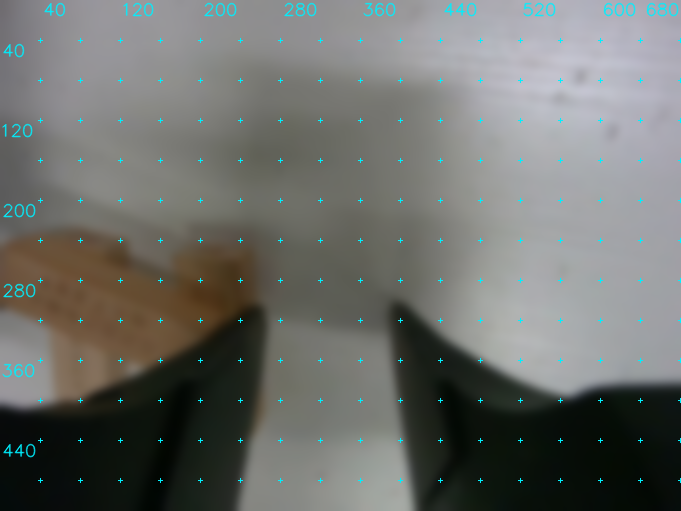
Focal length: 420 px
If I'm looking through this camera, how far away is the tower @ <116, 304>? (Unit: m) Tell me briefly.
About 0.134 m.
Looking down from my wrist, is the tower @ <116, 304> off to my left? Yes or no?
yes
